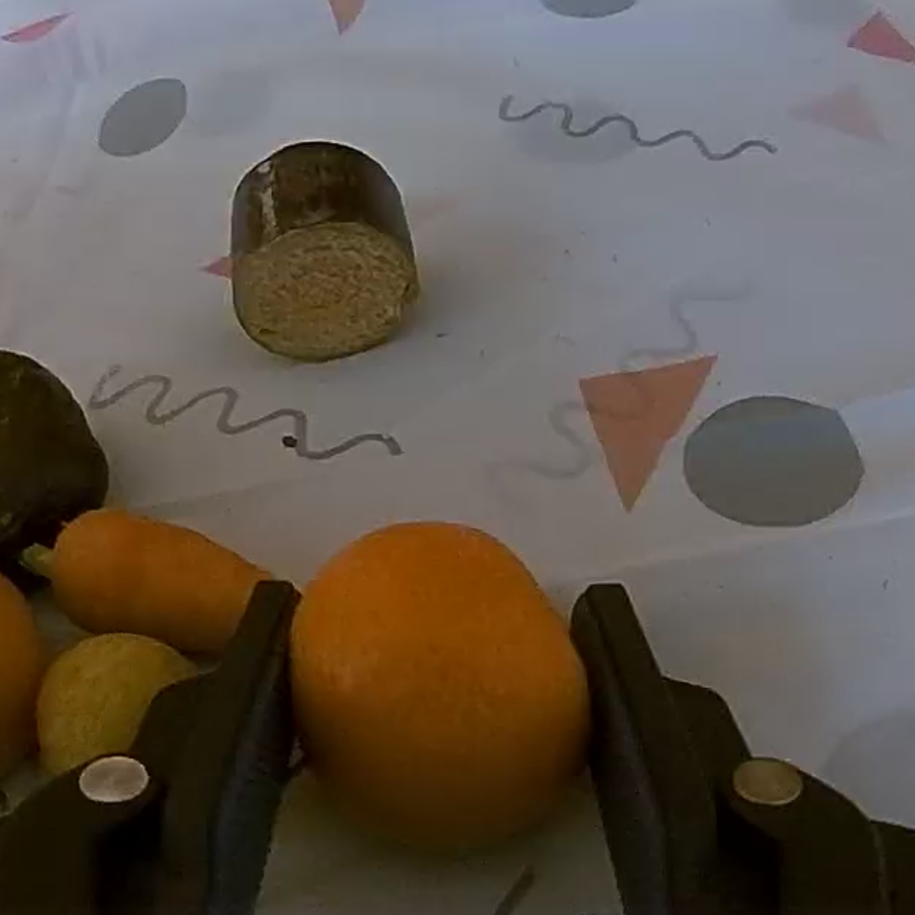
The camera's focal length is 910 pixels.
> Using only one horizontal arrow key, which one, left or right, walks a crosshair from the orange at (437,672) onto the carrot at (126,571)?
Left.
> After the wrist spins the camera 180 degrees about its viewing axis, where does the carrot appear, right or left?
Right.
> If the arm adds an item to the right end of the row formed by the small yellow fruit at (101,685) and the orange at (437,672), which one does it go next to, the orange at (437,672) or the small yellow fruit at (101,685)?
The orange.
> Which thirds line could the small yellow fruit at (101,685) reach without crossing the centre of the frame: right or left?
Left.
